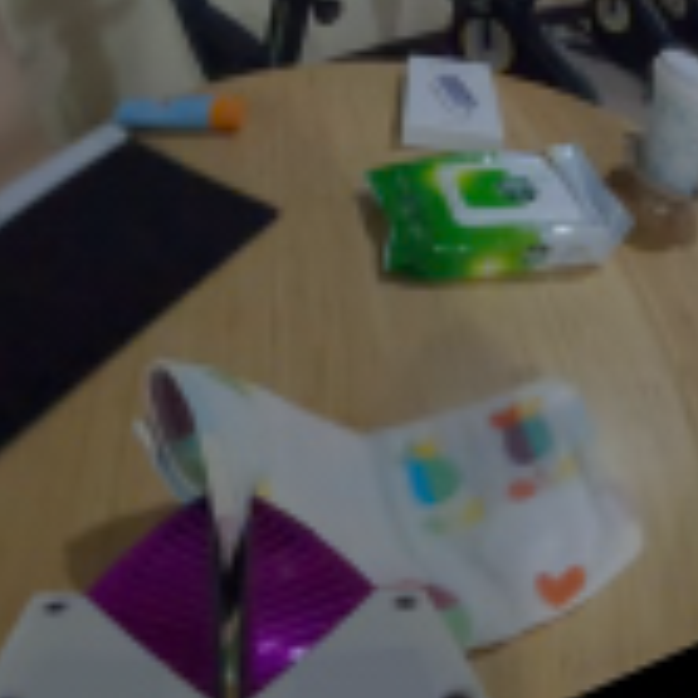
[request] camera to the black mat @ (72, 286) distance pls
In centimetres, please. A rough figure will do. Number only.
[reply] 40
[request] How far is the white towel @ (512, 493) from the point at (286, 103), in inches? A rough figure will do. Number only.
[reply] 20
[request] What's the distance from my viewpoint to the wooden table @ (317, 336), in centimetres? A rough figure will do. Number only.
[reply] 38
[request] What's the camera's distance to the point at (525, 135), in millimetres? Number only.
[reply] 565
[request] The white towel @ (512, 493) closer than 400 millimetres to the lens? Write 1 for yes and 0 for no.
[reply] 1
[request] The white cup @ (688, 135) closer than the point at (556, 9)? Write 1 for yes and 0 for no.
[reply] 1
